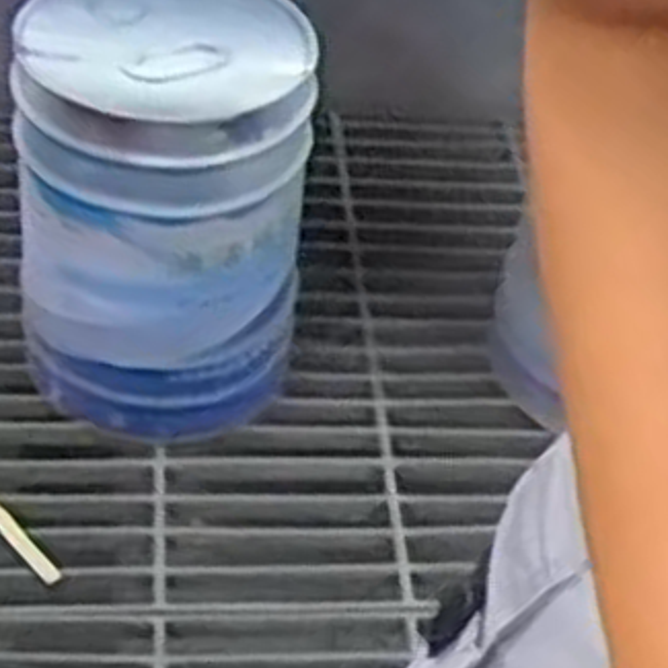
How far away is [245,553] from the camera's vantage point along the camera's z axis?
1378mm

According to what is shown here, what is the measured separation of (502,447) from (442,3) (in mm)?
642

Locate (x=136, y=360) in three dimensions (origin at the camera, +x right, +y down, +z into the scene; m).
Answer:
(-0.177, 0.024, 1.369)

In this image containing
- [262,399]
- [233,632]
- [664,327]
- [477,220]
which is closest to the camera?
[664,327]

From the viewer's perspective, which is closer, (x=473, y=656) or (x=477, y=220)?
(x=473, y=656)

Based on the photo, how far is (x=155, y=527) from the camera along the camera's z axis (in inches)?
54.88

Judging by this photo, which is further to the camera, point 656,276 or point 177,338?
point 177,338

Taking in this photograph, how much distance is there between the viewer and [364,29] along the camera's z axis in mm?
1814

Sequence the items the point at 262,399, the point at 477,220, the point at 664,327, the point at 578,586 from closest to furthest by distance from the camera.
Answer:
1. the point at 664,327
2. the point at 578,586
3. the point at 262,399
4. the point at 477,220

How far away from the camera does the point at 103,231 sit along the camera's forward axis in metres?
1.295

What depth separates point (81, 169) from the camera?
1.269m

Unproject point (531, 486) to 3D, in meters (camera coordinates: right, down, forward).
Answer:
(0.076, 0.059, 0.590)

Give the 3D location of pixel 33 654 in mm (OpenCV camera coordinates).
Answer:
(-254, 271, 1294)

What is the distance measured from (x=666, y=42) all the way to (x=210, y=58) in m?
0.992

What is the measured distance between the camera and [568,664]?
0.531 meters

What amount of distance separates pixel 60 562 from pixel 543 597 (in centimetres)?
89.4

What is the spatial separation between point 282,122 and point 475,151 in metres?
0.553

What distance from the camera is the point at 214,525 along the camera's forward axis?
4.585ft

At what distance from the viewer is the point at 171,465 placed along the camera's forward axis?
1.440m

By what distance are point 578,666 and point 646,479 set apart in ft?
0.622

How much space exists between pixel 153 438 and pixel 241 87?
356 millimetres

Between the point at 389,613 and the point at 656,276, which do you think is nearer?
the point at 656,276

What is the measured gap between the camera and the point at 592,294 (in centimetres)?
37.6
